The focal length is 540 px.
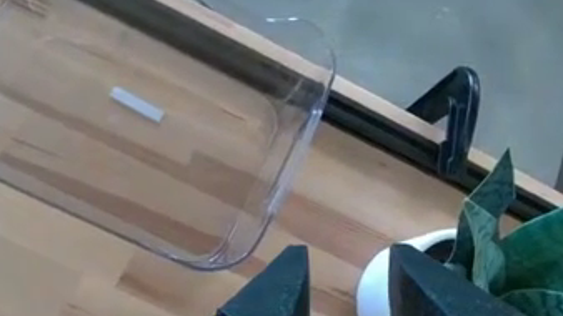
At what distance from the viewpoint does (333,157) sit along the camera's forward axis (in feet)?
1.43

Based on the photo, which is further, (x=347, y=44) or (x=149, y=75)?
(x=347, y=44)

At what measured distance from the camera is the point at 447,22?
156.9 centimetres

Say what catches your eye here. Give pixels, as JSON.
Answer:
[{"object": "clear basket", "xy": [62, 108]}]

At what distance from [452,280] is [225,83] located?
1.200 ft

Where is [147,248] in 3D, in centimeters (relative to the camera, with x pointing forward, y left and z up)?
(38.6, 9.5, -6.5)

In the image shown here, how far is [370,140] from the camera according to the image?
0.45 m

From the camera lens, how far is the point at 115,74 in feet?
1.37

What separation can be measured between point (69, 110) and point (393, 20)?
4.181ft

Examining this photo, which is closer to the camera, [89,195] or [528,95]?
[89,195]

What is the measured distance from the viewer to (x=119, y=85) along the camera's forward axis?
1.366 ft

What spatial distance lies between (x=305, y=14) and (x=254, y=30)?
1070mm

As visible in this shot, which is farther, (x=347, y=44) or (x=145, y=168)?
(x=347, y=44)

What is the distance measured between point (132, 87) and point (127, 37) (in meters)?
0.04

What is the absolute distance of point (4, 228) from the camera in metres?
0.37

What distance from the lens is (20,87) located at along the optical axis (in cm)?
40.1

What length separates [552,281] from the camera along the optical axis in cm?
29.4

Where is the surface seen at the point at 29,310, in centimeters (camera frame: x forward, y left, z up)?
(35.9, 16.7, -10.1)
